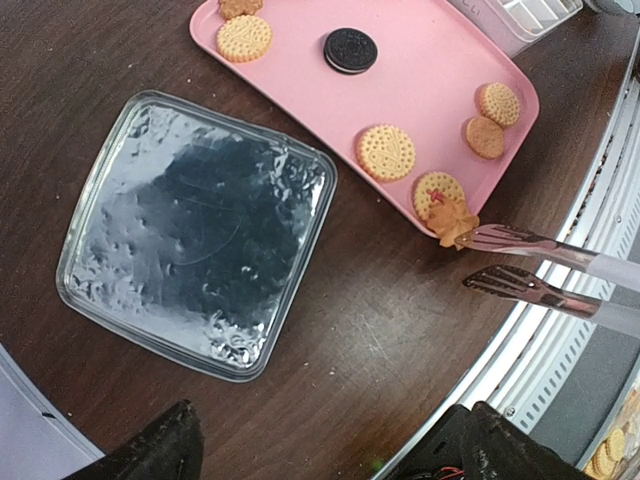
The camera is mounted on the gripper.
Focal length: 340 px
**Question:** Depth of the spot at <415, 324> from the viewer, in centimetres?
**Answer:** about 27 cm

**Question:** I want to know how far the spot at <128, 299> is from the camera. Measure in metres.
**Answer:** about 0.23 m

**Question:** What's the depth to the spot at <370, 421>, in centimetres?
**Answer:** about 26 cm

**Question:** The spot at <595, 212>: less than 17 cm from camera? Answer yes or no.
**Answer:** no

